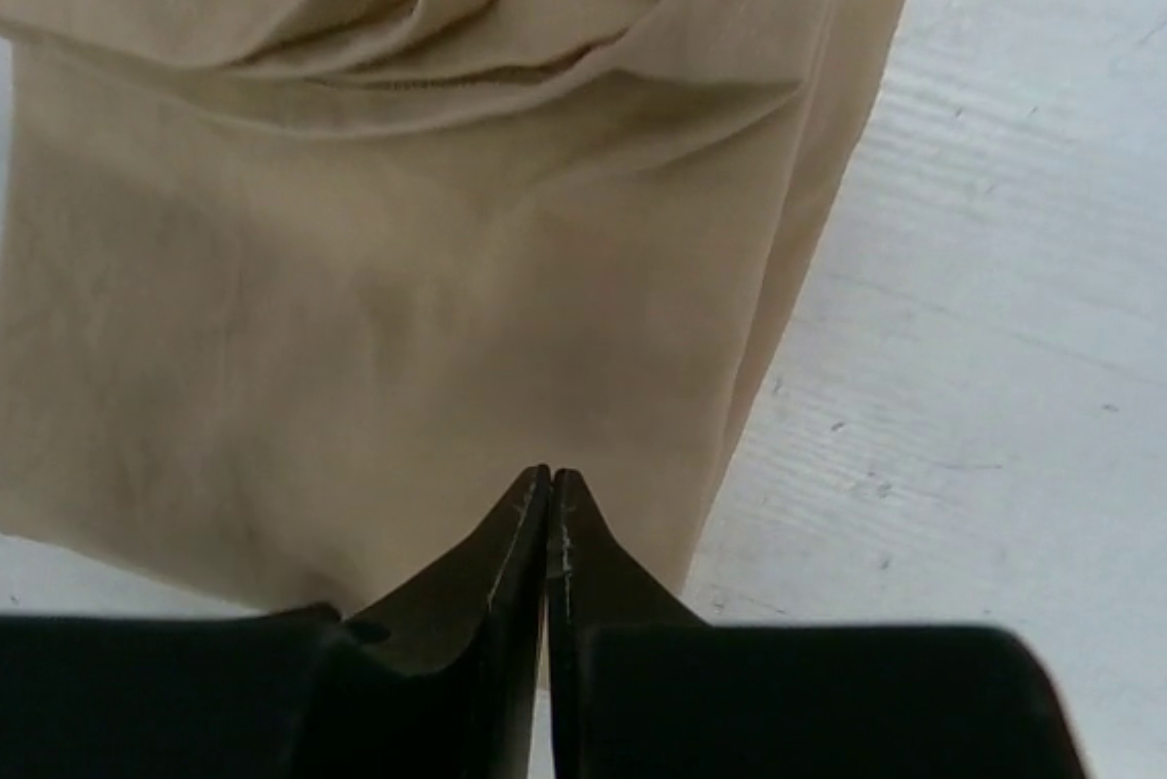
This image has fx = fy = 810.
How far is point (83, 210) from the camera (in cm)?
20.5
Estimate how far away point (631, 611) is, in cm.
8.5
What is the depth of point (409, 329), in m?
0.196
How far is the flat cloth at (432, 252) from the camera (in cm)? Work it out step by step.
Real span ≈ 20.9 cm
Edge pixels: (3, 252), (814, 252)
Apparent span = 814 - 3 = 811 px
Depth = focal length × real span / apparent span = 810 × 20.9 / 811 = 20.9 cm
